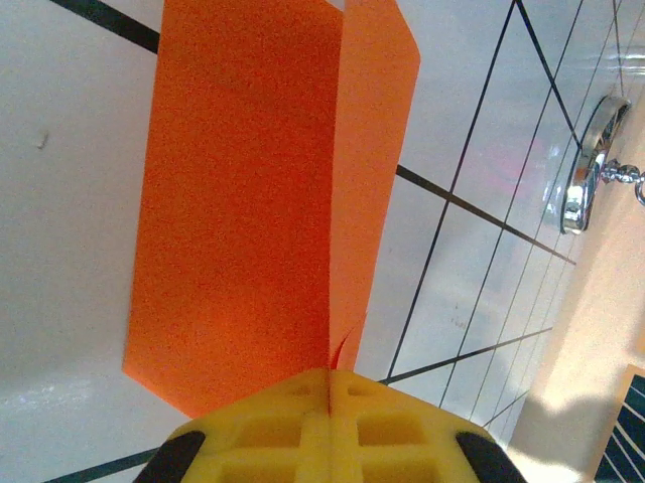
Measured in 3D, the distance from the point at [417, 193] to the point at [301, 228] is 7.8 centimeters.
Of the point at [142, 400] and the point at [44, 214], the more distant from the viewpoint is the point at [142, 400].
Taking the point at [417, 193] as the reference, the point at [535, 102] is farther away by 7.8 centimeters.
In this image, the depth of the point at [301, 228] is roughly 11.5 centimeters.
